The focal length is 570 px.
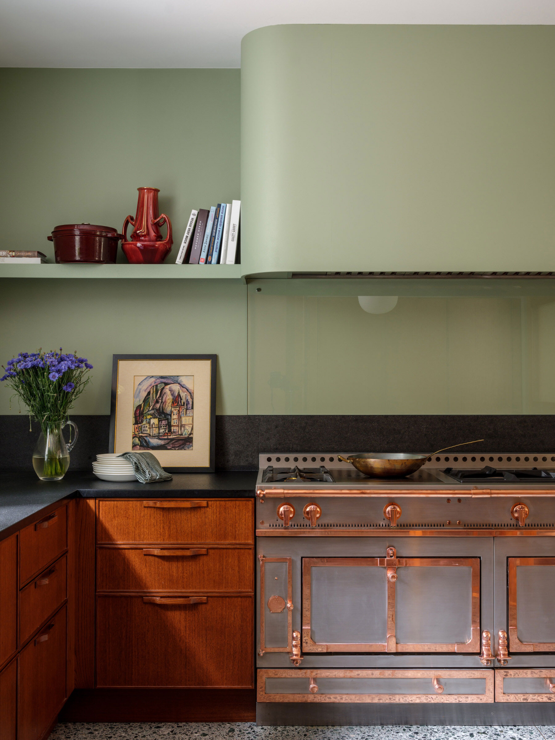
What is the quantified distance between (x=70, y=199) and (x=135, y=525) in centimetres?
157

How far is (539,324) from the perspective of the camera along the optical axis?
2.70 m

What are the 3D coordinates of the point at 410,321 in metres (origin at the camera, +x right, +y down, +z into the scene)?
(0.63, -0.23, 2.69)

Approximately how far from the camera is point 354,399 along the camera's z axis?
2.70 meters

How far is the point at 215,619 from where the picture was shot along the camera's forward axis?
84.4 inches

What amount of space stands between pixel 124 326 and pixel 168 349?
237mm

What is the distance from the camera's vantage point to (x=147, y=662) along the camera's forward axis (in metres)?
2.14

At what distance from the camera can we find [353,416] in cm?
269

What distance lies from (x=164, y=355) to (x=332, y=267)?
0.93 meters

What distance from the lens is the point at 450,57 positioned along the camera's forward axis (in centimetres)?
230

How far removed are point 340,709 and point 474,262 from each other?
5.91 feet

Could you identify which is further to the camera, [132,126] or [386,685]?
[132,126]

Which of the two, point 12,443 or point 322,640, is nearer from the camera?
point 322,640

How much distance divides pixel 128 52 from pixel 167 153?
45cm

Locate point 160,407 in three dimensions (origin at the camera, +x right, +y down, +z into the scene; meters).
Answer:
(-0.55, 0.18, 2.68)

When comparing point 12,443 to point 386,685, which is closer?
point 386,685

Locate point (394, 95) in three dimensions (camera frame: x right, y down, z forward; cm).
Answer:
(47, -111, 229)

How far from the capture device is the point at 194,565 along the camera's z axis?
2.15 m

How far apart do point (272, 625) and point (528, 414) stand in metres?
1.53

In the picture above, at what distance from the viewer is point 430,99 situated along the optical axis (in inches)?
90.5

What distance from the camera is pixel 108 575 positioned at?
2154 mm
